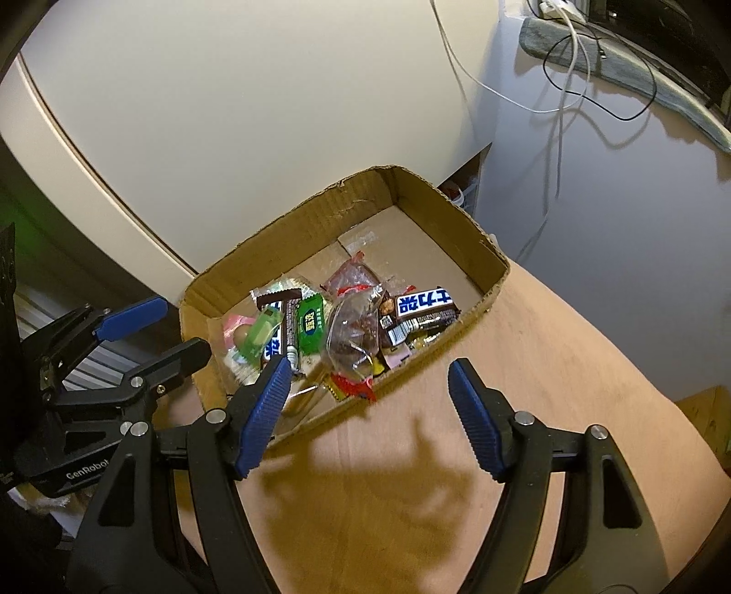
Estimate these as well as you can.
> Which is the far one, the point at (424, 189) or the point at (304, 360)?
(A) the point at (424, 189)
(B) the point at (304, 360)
(A) the point at (424, 189)
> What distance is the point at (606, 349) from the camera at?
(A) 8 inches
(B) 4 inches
(A) 8 inches
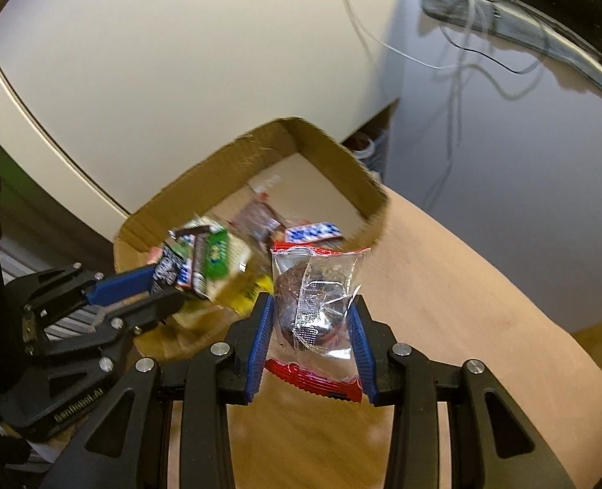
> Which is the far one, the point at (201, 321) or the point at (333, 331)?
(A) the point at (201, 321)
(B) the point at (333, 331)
(A) the point at (201, 321)
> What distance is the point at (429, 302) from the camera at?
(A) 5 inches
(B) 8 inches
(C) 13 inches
(B) 8 inches
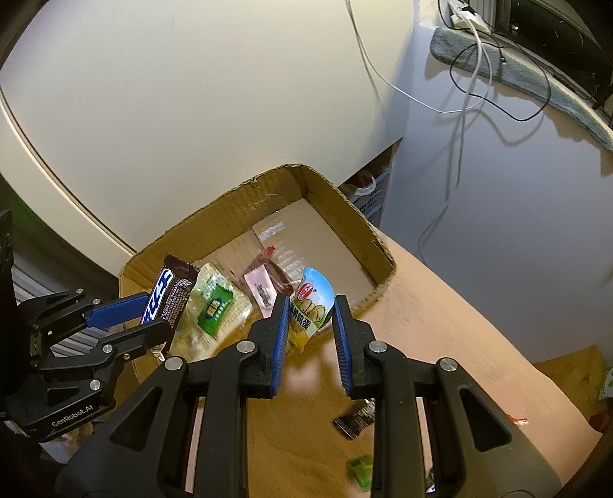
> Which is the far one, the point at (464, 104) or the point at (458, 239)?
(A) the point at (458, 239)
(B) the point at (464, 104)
(A) the point at (458, 239)
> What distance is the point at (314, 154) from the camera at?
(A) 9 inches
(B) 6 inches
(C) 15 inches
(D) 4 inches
(C) 15 inches
